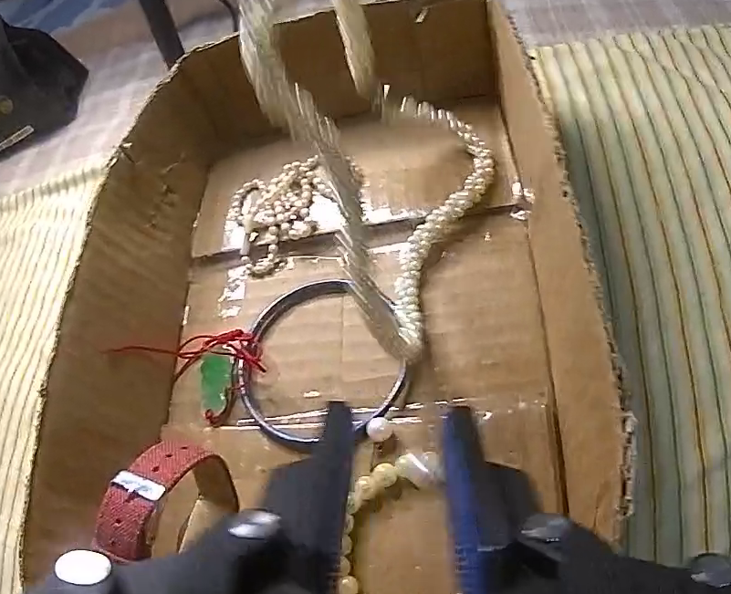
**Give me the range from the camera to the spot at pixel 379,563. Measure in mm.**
About 171mm from the camera.

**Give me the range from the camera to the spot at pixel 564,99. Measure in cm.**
About 25.5cm.

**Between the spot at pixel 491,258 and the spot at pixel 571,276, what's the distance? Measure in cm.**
About 6.3cm apart.

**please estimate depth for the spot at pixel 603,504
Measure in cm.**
About 12.3cm from the camera.

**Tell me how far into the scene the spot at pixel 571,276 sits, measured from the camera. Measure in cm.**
Around 15.8cm.

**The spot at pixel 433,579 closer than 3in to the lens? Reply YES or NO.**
NO

